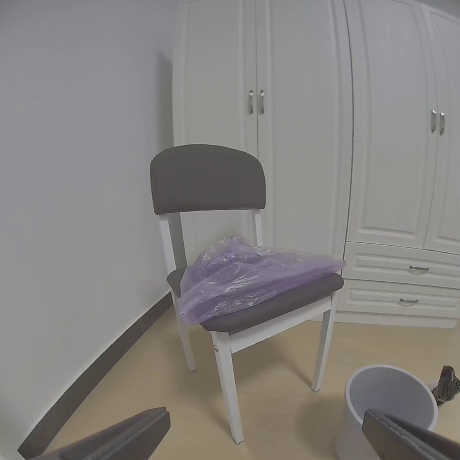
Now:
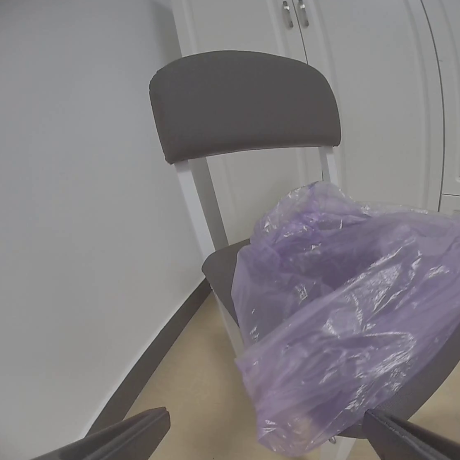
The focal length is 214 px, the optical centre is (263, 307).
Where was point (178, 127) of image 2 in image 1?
[164, 195]
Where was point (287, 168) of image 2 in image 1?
[235, 218]
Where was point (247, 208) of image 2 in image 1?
[204, 243]
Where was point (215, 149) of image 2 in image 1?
[185, 209]
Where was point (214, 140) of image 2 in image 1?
[184, 205]
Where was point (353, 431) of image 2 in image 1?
[215, 327]
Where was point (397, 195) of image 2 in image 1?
[312, 242]
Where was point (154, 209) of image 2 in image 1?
[134, 234]
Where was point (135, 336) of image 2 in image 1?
[106, 329]
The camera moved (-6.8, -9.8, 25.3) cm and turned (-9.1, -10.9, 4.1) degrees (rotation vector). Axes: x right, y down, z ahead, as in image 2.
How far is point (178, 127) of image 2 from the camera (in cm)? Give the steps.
Match in image 1: (164, 195)
Lens distortion: too large to triangulate
Depth ~ 25.4 cm
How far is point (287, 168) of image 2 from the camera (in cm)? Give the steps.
Match in image 1: (235, 218)
Lens distortion: too large to triangulate
Depth ~ 62.7 cm
